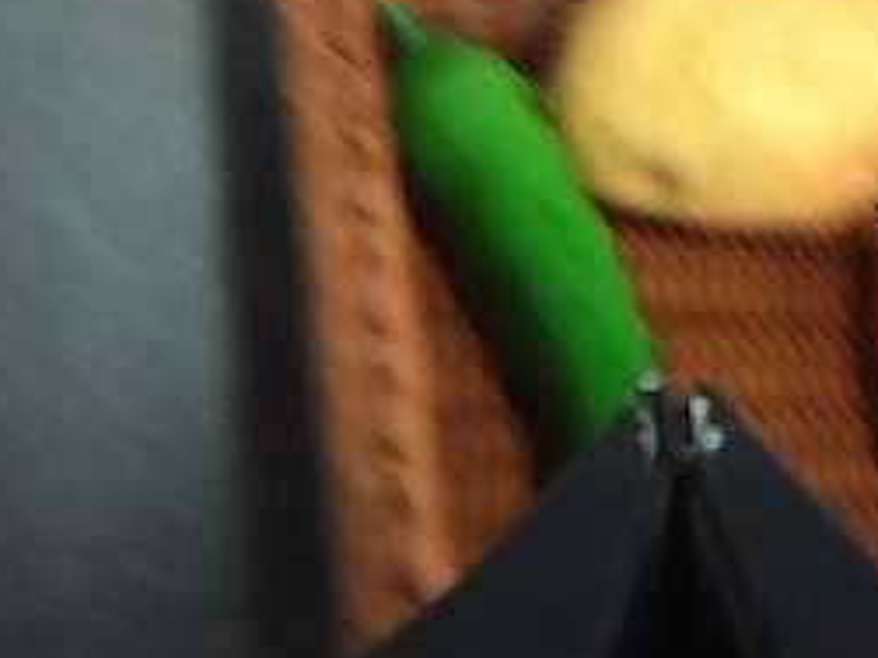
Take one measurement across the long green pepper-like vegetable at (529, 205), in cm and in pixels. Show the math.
Actual size ~ 3.2 cm
Edges: (437, 250), (582, 180)
Size in the image = sqrt((582 - 437)**2 + (250 - 180)**2) = 161 px
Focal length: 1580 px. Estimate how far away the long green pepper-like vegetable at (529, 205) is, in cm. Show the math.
Distance = focal length * actual size / size in the image = 1580 * 3.2 / 161 = 31.4 cm
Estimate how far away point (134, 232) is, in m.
0.31
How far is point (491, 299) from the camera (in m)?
0.30
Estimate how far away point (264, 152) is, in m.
0.34
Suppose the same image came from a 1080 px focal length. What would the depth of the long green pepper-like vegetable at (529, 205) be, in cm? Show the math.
Distance = focal length * actual size / size in the image = 1080 * 3.2 / 161 = 21.5 cm
